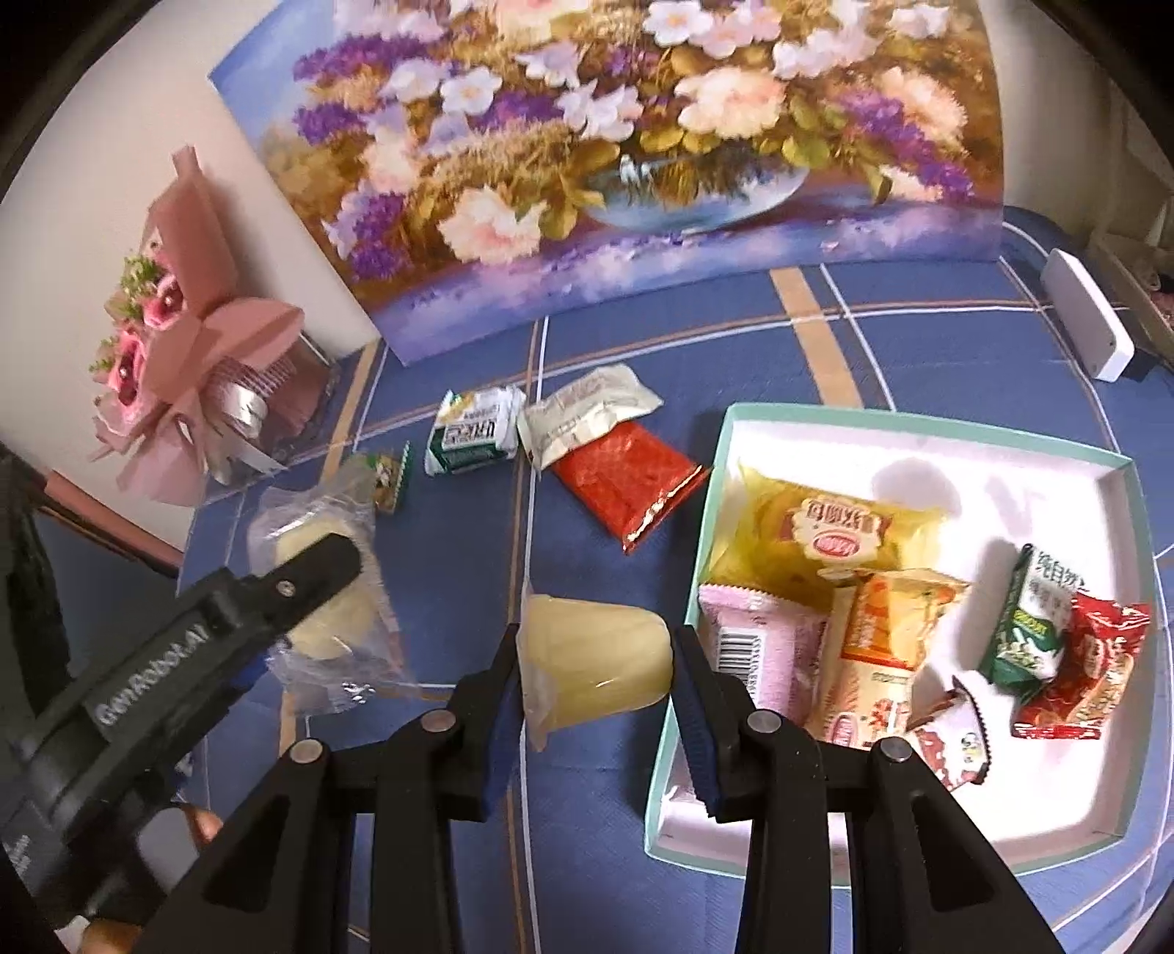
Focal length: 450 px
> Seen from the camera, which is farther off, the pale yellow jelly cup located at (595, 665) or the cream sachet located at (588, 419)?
cream sachet
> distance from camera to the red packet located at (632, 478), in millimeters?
239
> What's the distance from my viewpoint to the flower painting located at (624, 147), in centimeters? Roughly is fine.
24
